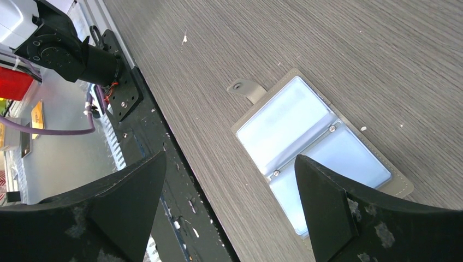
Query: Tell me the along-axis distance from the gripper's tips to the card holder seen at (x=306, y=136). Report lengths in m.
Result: 0.062 metres more.
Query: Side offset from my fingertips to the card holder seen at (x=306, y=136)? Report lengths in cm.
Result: 7.5 centimetres right, more or less.
